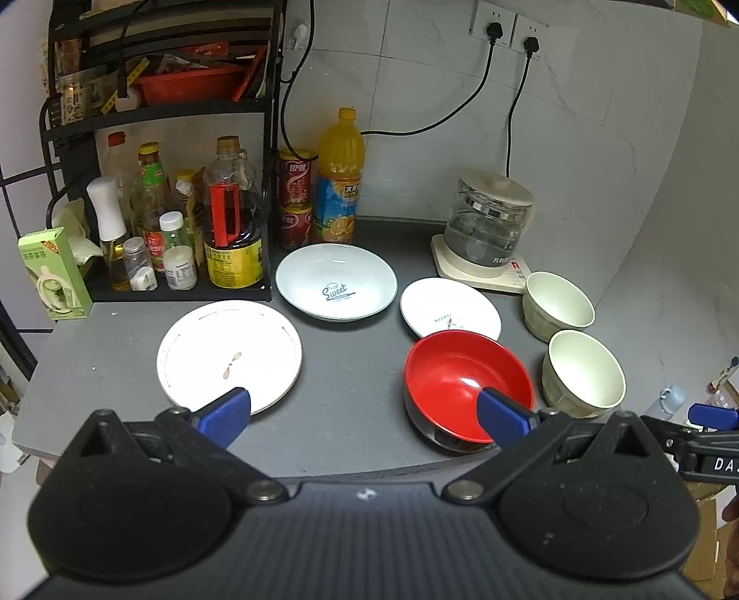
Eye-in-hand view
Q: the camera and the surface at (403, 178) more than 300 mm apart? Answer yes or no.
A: Yes
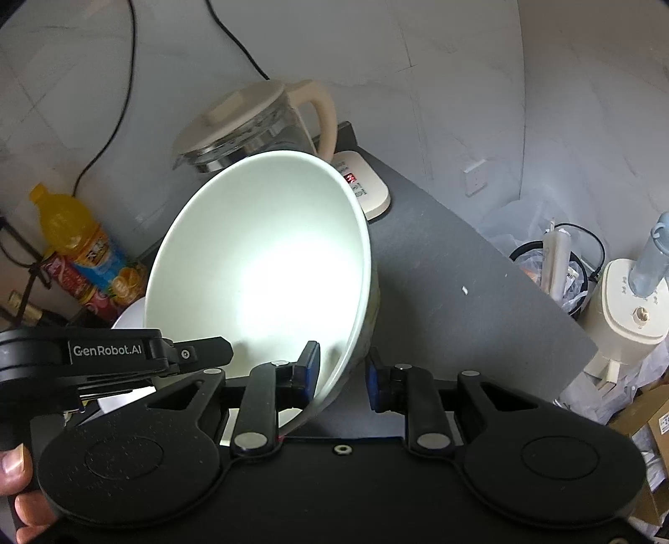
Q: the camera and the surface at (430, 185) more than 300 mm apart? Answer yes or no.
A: Yes
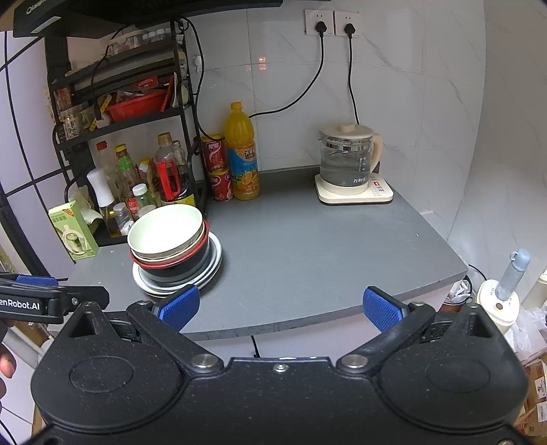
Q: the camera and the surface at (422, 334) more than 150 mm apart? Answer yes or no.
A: No
